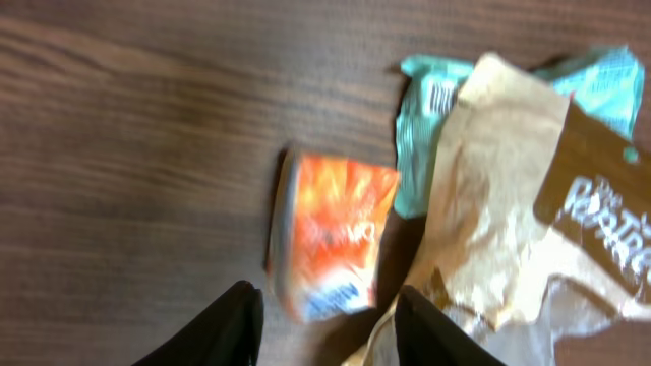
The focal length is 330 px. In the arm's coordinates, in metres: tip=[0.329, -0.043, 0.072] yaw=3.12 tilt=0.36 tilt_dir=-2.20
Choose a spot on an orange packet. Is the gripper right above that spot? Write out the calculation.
Orange packet: at (336, 193)
Where the gripper would land: (300, 240)
Gap right in the picture ≈ 0.017 m
Gap up in the picture ≈ 0.020 m
Picture right, in the arm's axes = (cos(yaw), sin(yaw)) = (cos(3.12), sin(3.12)) = (-1.000, 0.022)
Picture up, in the arm's axes = (-sin(yaw), cos(yaw)) = (-0.022, -1.000)
Move = gap right × picture right + gap up × picture up = 0.017 × (-1.000, 0.022) + 0.020 × (-0.022, -1.000) = (-0.017, -0.020) m
Target = tip + move = (0.329, -0.043) + (-0.017, -0.020) = (0.312, -0.063) m
Length of the move = √((-0.017)² + (-0.020)²) = 0.026 m
Lined up (within 0.02 m)? 0.026 ≥ 0.02, so no
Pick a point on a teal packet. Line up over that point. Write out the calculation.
Teal packet: at (600, 77)
Where the gripper would land: (300, 240)
Gap right in the picture ≈ 0.140 m
Gap up in the picture ≈ 0.074 m
Picture right, in the arm's axes = (cos(yaw), sin(yaw)) = (cos(3.12), sin(3.12)) = (-1.000, 0.022)
Picture up, in the arm's axes = (-sin(yaw), cos(yaw)) = (-0.022, -1.000)
Move = gap right × picture right + gap up × picture up = 0.140 × (-1.000, 0.022) + 0.074 × (-0.022, -1.000) = (-0.142, -0.071) m
Target = tip + move = (0.329, -0.043) + (-0.142, -0.071) = (0.187, -0.114) m
Length of the move = √((-0.142)² + (-0.071)²) = 0.159 m
Lined up to begin with (within 0.02 m)? 0.159 ≥ 0.02, so no
